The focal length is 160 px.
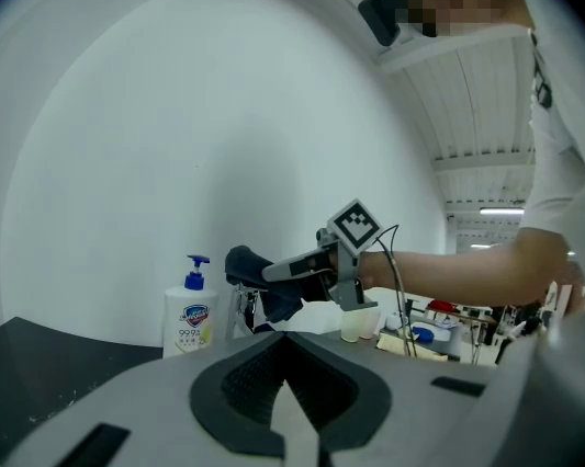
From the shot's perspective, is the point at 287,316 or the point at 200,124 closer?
the point at 287,316

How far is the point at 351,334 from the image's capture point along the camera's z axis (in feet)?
1.48

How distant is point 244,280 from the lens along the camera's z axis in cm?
25.5

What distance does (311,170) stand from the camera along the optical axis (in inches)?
19.43

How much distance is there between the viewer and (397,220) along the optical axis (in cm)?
91.8

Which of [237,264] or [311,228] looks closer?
[237,264]

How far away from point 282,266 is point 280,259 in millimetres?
182

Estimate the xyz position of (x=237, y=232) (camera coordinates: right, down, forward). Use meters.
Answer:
(-0.122, -0.002, 0.358)

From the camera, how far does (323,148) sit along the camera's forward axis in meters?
0.53

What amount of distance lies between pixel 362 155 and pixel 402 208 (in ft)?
1.71

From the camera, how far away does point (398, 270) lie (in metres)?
0.25

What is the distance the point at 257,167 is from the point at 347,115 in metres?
0.55

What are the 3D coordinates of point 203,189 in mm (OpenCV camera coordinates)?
(-184, -96, 316)

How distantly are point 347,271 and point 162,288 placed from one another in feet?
1.10

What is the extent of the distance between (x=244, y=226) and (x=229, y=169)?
0.441 ft

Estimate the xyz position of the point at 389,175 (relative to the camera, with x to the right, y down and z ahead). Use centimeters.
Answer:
(54.6, -33.2, 85.8)

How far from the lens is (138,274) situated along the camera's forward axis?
9.15 inches

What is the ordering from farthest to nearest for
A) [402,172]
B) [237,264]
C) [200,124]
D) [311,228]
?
[402,172], [311,228], [200,124], [237,264]

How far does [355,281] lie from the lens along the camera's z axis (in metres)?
0.23

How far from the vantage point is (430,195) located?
5.543ft

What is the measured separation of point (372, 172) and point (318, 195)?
0.41m

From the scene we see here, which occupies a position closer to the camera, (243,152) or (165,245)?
(165,245)

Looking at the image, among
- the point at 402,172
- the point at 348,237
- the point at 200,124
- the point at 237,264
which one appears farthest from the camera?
the point at 402,172
